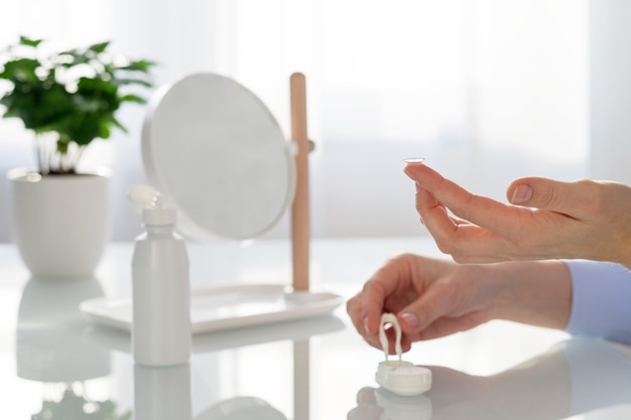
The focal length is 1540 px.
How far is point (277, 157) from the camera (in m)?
1.486
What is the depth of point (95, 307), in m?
1.429
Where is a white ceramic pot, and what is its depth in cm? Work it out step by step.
Pixel: (60, 222)
Edge pixels: (46, 175), (78, 276)
Size in pixels = √((78 − 46)² + (276 − 175)²) = 106 px
Real size ≈ 11.5 cm
Depth = focal length × real size / size in pixels = 1540 × 11.5 / 106 = 167.1 cm
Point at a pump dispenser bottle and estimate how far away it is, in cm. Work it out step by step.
Pixel: (160, 288)
Edge pixels: (154, 191), (164, 365)
Size in pixels = √((164 − 154)² + (365 − 191)²) = 174 px
Real size ≈ 13.8 cm
Depth = focal length × real size / size in pixels = 1540 × 13.8 / 174 = 122.1 cm
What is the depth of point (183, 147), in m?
1.408
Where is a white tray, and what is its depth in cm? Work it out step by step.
Pixel: (227, 306)
Edge pixels: (84, 312), (342, 300)
Size in pixels = √((342 − 84)² + (312 − 300)²) = 258 px
Real size ≈ 24.1 cm
Depth = focal length × real size / size in pixels = 1540 × 24.1 / 258 = 143.9 cm
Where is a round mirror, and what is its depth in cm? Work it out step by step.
Pixel: (217, 157)
Edge pixels: (170, 85), (263, 232)
Size in pixels = √((263 − 170)² + (232 − 85)²) = 174 px
Real size ≈ 16.2 cm
Depth = focal length × real size / size in pixels = 1540 × 16.2 / 174 = 143.4 cm
